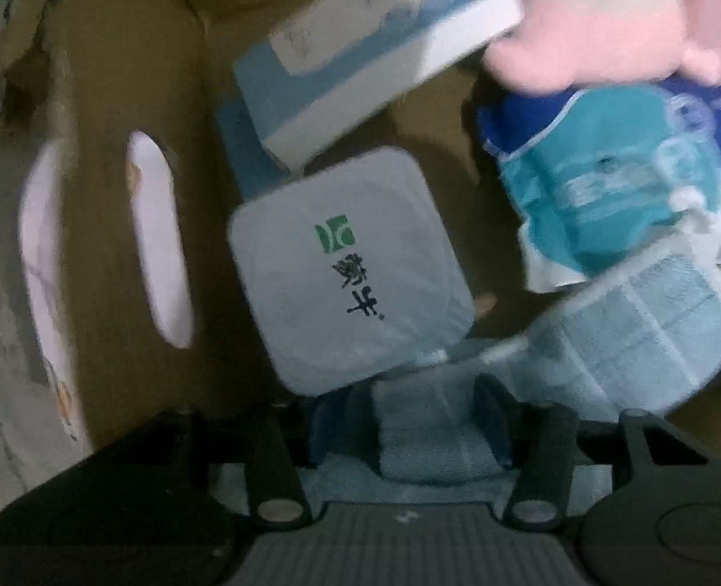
(1) Compared with the point at (x=567, y=142), is the point at (x=486, y=326) farther from the camera?
Solution: yes
(2) Out of the point at (x=538, y=411) and the point at (x=230, y=35), which is closer in?
Solution: point at (x=538, y=411)
(3) Report the depth value at the point at (x=73, y=158). [centimeters]
Solution: 8.4
(4) Work out how far the point at (x=486, y=326) is from the point at (x=73, y=158). [centimeters]
Solution: 14.0
(5) Depth to the point at (x=564, y=128), please. [centimeters]
Solution: 10.9
(6) the camera and the point at (x=327, y=372) more than 20cm apart?
Solution: no
(7) Taking depth into account, what's the distance between the point at (x=538, y=411) and the point at (x=564, y=128)? [centimeters]
Solution: 7.9
